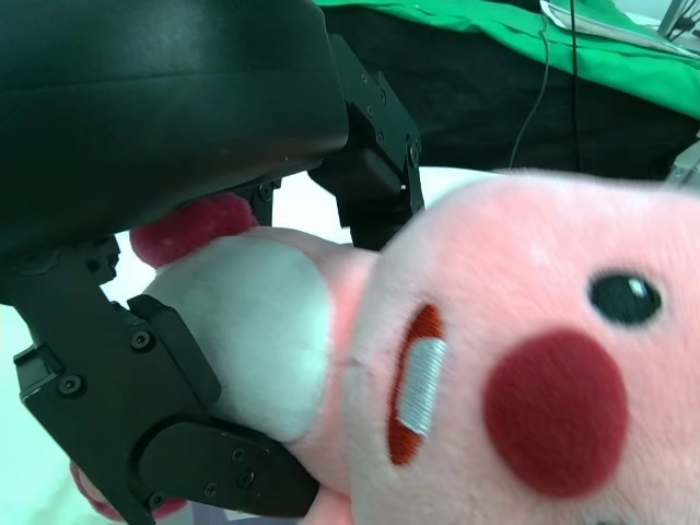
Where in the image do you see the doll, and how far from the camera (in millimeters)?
[492,360], 65 millimeters

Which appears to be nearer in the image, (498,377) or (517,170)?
(498,377)

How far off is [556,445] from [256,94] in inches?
2.67

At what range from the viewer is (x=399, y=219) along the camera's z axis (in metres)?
0.132

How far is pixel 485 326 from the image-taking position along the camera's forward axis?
0.218 ft

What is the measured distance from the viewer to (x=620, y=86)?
26.35 inches

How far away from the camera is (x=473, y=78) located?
67.3cm

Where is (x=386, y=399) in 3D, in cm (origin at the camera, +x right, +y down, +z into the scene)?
(0.5, 2.4, 7.5)

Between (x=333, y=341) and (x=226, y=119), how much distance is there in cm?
4.5

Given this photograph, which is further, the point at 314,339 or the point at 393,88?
the point at 393,88

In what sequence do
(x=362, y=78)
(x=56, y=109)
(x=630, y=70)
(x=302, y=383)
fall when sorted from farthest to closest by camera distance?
(x=630, y=70), (x=362, y=78), (x=302, y=383), (x=56, y=109)

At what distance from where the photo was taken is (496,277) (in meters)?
0.067

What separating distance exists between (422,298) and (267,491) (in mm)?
52

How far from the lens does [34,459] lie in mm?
185

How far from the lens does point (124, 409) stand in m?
0.074

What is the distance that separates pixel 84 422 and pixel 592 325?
0.081 meters

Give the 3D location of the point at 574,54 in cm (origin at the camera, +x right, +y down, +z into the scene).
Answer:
(33.7, -32.1, 66.1)

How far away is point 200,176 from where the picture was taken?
0.216ft
